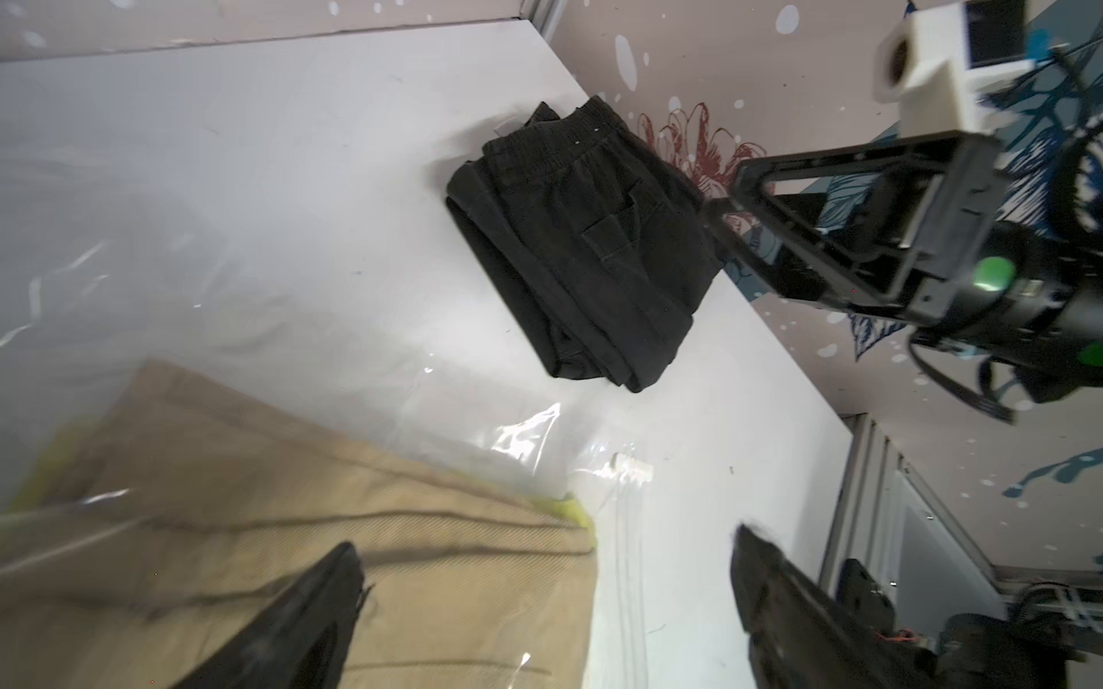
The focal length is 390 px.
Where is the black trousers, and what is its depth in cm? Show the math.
Position in the image: (599, 254)
Edge pixels: (526, 125), (672, 359)
Size in pixels = sqrt((672 - 526)^2 + (359 - 125)^2) = 276 px
True size: about 23.9 cm
Depth = focal length * true size / size in pixels = 390 * 23.9 / 276 = 33.8 cm
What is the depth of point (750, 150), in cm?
49.4
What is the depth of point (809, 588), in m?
0.07
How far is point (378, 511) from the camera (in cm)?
19.1
